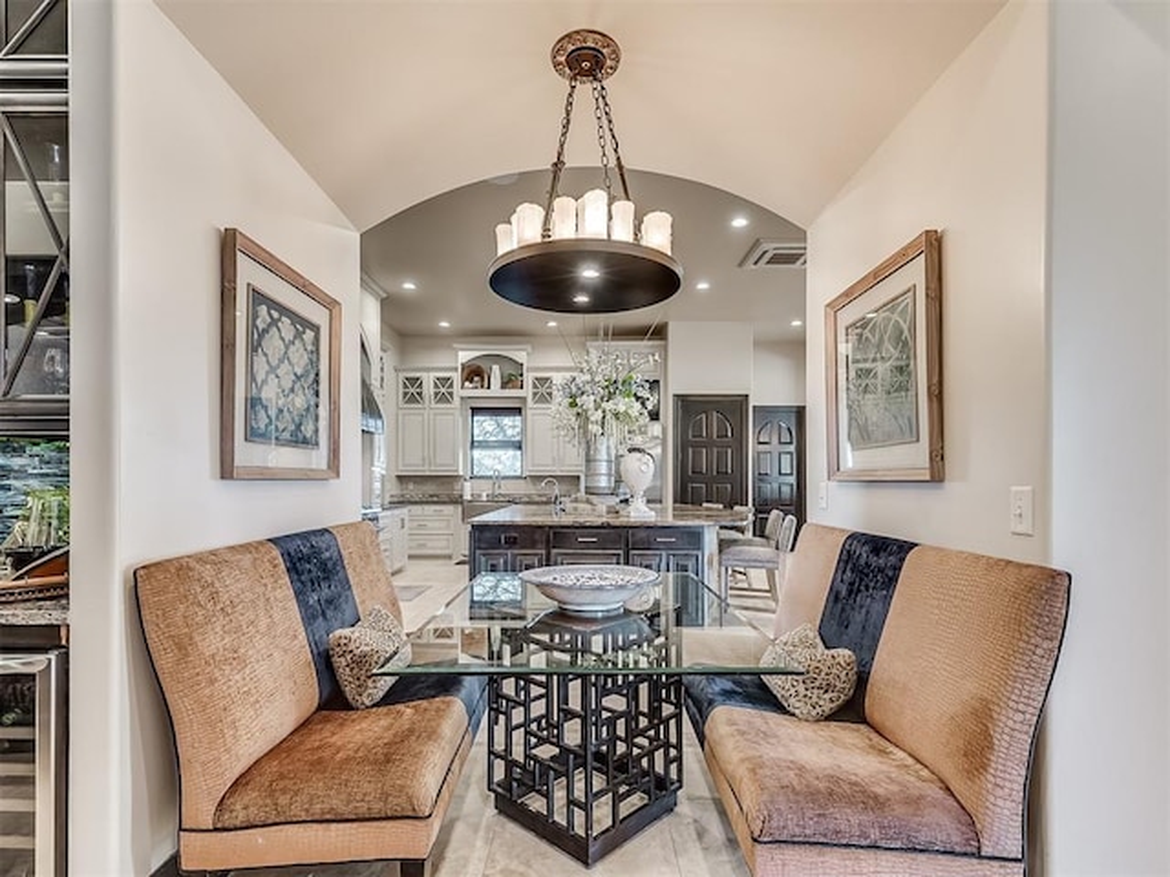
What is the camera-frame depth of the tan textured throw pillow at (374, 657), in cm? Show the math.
Edge pixels: (335, 677), (405, 634)
Actual size across the line of sight ≈ 27.2 cm
Apparent size = √((405 − 335)² + (677 − 634)²) = 82 px
Focal length ≈ 630 px
Distance = focal length × actual size ÷ apparent size = 630 × 27.2 ÷ 82 = 209.0 cm
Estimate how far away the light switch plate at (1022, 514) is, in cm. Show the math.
Edge pixels: (1021, 486), (1022, 535)
Actual size across the line of sight ≈ 12.4 cm
Apparent size = √((1022 − 1021)² + (535 − 486)²) = 49 px
Distance = focal length × actual size ÷ apparent size = 630 × 12.4 ÷ 49 = 159.4 cm
